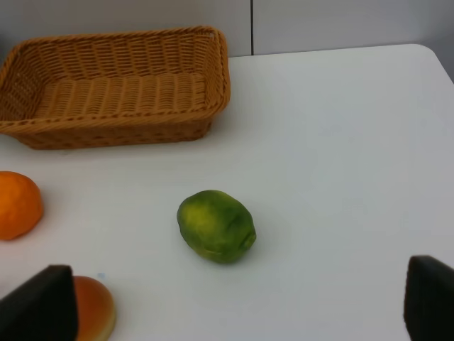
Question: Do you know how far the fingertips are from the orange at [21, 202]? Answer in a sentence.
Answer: The gap from the gripper tips to the orange at [21, 202] is around 37.7 cm.

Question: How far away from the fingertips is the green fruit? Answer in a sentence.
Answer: From the fingertips, the distance to the green fruit comes to 26.7 cm.

